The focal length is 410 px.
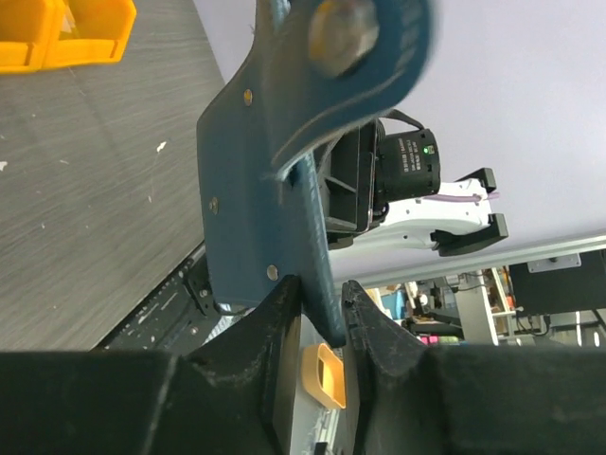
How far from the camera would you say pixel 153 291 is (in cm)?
52.2

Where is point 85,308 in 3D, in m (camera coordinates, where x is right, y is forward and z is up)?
(-0.220, 0.424, -0.082)

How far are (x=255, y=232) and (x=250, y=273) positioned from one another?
0.018 metres

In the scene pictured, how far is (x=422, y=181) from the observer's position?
325 mm

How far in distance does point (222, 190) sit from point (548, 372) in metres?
0.155

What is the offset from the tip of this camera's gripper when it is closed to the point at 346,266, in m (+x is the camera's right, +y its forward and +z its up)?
(0.097, 0.812, -0.074)

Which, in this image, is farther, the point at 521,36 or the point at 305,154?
the point at 521,36

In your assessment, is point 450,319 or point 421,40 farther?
point 450,319

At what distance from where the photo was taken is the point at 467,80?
735 millimetres

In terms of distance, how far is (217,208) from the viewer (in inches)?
7.05

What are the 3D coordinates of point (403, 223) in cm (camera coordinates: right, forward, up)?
(11.0, 44.1, 0.5)

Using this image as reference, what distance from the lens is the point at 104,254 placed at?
460 millimetres

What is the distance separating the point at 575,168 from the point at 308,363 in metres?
0.654

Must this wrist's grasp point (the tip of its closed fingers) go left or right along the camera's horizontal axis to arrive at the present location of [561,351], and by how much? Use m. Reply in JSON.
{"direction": "right", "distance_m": 0.016}

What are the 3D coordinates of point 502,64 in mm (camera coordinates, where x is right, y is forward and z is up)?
(358, 713, 292)

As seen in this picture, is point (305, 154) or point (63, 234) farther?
point (63, 234)

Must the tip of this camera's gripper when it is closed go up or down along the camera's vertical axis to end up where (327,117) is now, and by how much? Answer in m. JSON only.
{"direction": "up", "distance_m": 0.048}

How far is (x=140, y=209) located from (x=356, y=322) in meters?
0.487

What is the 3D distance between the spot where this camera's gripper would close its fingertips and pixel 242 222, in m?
0.039

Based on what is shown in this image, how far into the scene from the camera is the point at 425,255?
2.968 ft

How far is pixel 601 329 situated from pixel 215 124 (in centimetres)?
574.1

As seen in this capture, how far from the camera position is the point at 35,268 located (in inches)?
15.12

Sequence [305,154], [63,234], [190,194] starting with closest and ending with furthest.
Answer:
1. [305,154]
2. [63,234]
3. [190,194]

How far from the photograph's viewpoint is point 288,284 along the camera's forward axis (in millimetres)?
127

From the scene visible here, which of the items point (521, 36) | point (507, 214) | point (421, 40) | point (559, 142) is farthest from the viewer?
point (507, 214)

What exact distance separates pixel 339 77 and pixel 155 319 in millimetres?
475

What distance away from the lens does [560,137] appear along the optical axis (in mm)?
738
